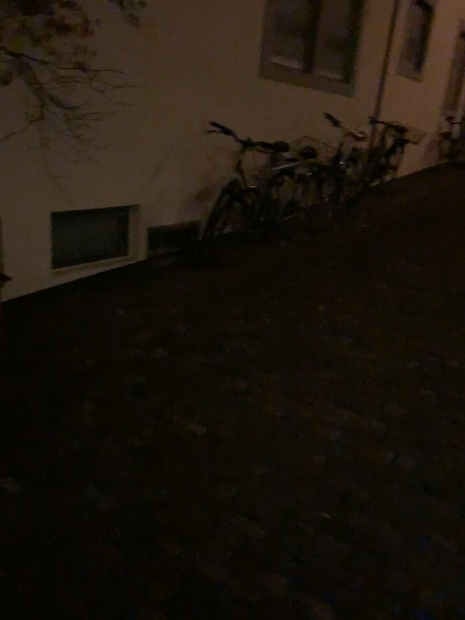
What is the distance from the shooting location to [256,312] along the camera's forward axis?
3484mm

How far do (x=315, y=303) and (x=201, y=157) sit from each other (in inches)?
63.8

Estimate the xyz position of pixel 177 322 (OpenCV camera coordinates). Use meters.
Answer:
(-0.35, 0.12, 3.30)

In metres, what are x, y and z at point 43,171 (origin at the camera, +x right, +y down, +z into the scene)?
(-1.15, -0.80, 3.13)

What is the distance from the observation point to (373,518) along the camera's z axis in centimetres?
181

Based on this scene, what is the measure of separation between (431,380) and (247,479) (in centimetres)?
126

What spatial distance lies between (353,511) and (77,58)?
2693 millimetres

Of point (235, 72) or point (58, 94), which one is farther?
point (235, 72)

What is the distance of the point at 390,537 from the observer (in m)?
1.73

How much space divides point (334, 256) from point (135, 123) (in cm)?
211

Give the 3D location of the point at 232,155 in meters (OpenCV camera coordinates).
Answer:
(0.01, -1.33, 4.59)

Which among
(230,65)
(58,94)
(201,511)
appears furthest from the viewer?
(230,65)

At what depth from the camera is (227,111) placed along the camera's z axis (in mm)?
4367

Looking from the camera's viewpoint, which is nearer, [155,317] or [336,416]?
[336,416]

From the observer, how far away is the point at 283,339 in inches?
123

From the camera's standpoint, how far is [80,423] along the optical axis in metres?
2.31

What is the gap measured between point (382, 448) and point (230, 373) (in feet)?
2.93

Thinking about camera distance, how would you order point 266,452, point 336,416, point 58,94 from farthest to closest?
point 58,94
point 336,416
point 266,452

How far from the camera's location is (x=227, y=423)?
2.32 m

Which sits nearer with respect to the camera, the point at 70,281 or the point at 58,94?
the point at 58,94

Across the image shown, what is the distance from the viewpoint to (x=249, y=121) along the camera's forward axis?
4.59 meters

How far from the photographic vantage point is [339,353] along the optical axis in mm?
2955

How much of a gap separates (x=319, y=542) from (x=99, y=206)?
2684 millimetres
